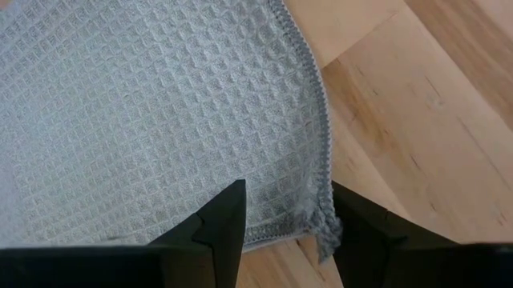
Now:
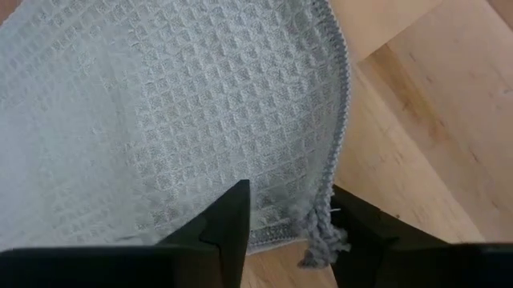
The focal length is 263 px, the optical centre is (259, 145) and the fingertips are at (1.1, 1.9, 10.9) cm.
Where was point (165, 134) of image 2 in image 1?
[146, 142]
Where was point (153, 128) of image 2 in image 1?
[136, 138]
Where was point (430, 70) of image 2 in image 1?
[376, 83]
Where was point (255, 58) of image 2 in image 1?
[225, 69]
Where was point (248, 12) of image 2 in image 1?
[214, 27]
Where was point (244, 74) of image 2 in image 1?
[216, 84]
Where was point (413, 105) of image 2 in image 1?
[361, 115]
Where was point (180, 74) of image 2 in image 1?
[154, 85]
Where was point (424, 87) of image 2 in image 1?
[370, 99]
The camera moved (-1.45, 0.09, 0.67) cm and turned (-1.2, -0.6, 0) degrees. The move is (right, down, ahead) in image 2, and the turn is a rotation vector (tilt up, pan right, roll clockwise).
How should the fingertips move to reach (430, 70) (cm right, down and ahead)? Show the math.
Match in image 1: (376, 83)
Lens distortion: small
Without the rotation = (376, 83) rotated by (1.2, 0.6, 0) degrees = (380, 77)
Disparity in x = 380 - 430 = -50 px
Pixels from centre = 380 - 259 = 121 px
Depth = (focal length * move right - pixels from centre * move ahead) / disparity = (263 * (-1.45) - 121 * 0.67) / (-50) = (-381.35 - 81.07) / (-50) = -462.42 / (-50) = 9.2 cm
Right of the camera = (x - centre x) * depth / focal length = (430 - 259) * 9.2 / 263 = 6.0 cm
Down from the camera = (y - centre y) * depth / focal length = (70 - 145) * 9.2 / 263 = -2.6 cm
From the fingertips = (right, down, depth) - fingertips = (6.0, -2.6, 9.2) - (1.1, 1.9, 10.9) = (4.9, -4.5, -1.7) cm
Would closing now pinch that exact spot? no
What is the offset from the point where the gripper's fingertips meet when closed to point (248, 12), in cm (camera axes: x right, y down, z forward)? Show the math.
Match in image 1: (214, 27)
Lens distortion: small
Without the rotation = (214, 27) rotated by (1.2, 0.6, 0) degrees = (216, 21)
Disparity in x = 216 - 248 = -32 px
Pixels from centre = 216 - 259 = -43 px
Depth = (focal length * move right - pixels from centre * move ahead) / disparity = (263 * (-1.45) - (-43) * 0.67) / (-32) = (-381.35 - (-28.81)) / (-32) = -352.54 / (-32) = 11.0 cm
Right of the camera = (x - centre x) * depth / focal length = (248 - 259) * 11.0 / 263 = -0.5 cm
Down from the camera = (y - centre y) * depth / focal length = (12 - 145) * 11.0 / 263 = -5.6 cm
From the fingertips = (right, down, depth) - fingertips = (-0.5, -5.6, 11.0) - (1.1, 1.9, 10.9) = (-1.6, -7.5, 0.1) cm
Would closing now pinch that exact spot? no
